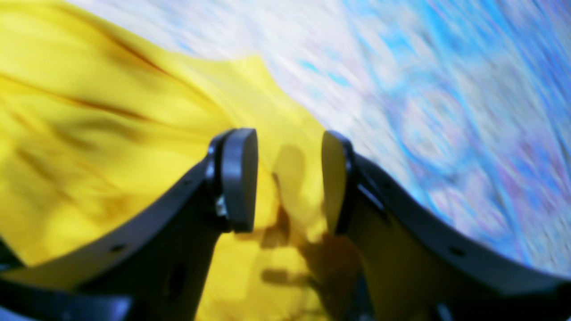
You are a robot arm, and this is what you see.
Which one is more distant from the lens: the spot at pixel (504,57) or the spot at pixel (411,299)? The spot at pixel (504,57).
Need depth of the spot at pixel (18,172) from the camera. About 218 millimetres.
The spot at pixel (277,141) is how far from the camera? About 243 millimetres.
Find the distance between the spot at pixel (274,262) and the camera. About 229 millimetres.
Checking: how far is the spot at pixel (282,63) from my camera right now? About 252 millimetres.
